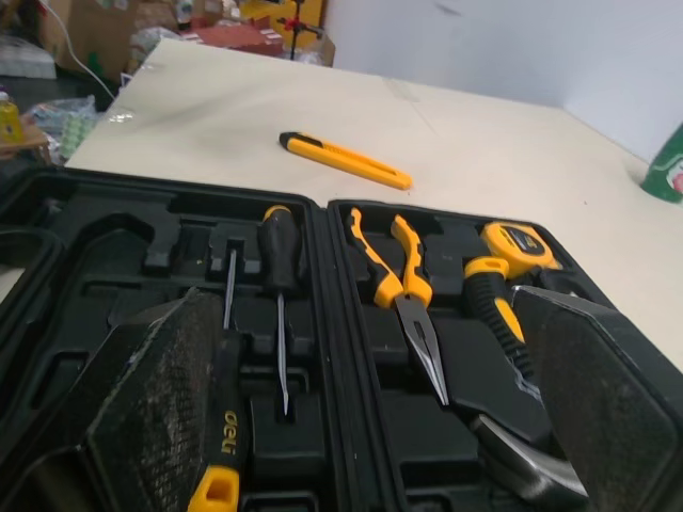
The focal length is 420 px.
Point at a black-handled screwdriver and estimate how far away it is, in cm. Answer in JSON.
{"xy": [279, 232], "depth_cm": 26.7}
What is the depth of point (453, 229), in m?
0.314
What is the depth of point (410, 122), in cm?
59.4
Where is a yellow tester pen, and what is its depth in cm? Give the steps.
Location: (302, 144)
Endpoints: (279, 137), (411, 183)
Size in the image = √((411 − 279)² + (183 − 137)²) = 140 px
Actual size ≈ 14.5 cm
Depth = focal length × actual size / size in the image = 420 × 14.5 / 140 = 43.5 cm
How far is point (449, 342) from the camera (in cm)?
21.9
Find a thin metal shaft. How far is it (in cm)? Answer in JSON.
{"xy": [281, 299], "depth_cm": 23.0}
